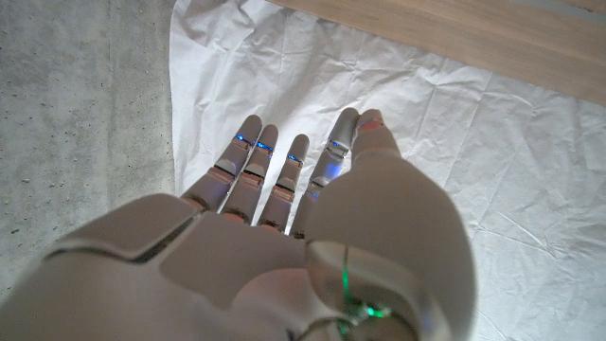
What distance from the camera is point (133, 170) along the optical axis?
63.0cm

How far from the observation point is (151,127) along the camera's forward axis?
0.642m

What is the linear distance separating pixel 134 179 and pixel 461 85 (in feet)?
3.061

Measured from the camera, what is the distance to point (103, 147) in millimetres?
522

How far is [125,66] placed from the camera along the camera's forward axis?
50.7 centimetres

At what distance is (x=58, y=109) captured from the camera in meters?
0.412

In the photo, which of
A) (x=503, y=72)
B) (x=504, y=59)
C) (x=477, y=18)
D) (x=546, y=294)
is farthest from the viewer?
(x=546, y=294)

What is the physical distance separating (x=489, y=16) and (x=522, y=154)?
0.381 meters

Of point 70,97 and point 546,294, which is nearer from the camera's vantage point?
point 70,97

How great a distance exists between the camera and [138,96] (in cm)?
56.5

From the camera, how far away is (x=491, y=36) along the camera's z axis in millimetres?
353

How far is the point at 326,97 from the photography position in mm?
557

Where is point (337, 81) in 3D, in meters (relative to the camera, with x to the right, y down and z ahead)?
(0.100, -0.224, 0.544)

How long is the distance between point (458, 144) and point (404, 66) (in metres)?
0.230

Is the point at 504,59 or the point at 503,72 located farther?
the point at 503,72

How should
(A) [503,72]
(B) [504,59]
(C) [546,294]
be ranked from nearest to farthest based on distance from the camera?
(B) [504,59]
(A) [503,72]
(C) [546,294]

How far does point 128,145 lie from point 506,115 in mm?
977

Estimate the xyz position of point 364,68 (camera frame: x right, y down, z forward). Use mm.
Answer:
(164, -249, 529)

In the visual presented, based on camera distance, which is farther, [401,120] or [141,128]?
[141,128]

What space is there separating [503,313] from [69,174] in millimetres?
1175

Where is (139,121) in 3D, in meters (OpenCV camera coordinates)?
(-0.451, -0.141, 0.594)

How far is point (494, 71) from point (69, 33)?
87.9 cm

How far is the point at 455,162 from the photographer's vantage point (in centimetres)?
54.8
